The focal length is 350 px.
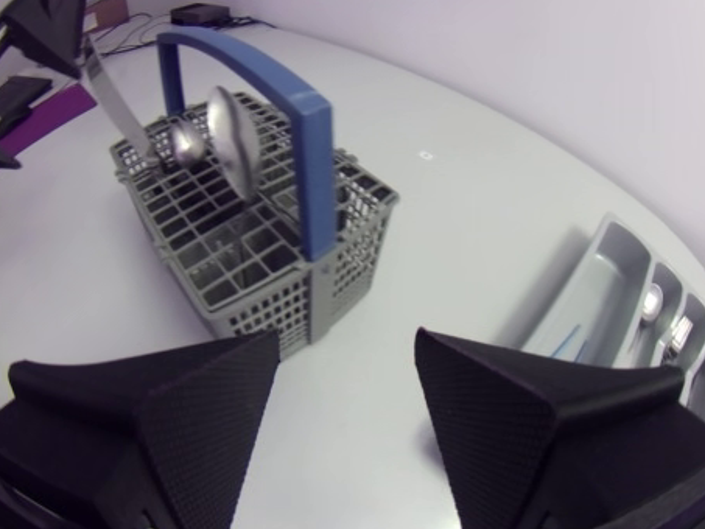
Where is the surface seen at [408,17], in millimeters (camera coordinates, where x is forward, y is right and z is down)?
(611, 120, -521)

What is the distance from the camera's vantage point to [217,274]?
19.9cm

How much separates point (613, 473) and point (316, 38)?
99.8 centimetres

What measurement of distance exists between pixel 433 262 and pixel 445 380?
10.79 inches

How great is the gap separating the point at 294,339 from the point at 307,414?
0.197 feet

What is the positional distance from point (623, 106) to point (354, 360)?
1.991ft

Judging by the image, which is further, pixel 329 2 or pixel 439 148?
pixel 329 2

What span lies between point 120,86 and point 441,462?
868mm

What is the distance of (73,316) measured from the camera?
0.27m

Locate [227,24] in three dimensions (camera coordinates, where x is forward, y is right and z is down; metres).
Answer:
(0.851, -0.383, -0.730)

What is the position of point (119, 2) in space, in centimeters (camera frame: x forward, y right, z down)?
(135.3, -144.3, -158.2)

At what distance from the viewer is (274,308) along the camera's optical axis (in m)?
0.21

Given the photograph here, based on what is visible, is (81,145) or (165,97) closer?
(165,97)

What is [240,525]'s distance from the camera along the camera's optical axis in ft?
0.64

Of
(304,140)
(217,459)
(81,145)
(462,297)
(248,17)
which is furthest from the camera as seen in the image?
(248,17)

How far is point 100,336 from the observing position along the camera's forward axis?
0.27 meters

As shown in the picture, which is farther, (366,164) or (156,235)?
(366,164)

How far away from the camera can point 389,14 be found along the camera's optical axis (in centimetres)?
63.1

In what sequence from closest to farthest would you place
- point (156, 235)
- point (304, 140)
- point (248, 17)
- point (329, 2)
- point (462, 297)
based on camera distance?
point (304, 140), point (156, 235), point (462, 297), point (329, 2), point (248, 17)

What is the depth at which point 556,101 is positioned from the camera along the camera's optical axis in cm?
52.7

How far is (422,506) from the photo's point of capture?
216 mm

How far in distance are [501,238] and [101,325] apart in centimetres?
44.1

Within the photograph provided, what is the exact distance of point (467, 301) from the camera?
0.33 m
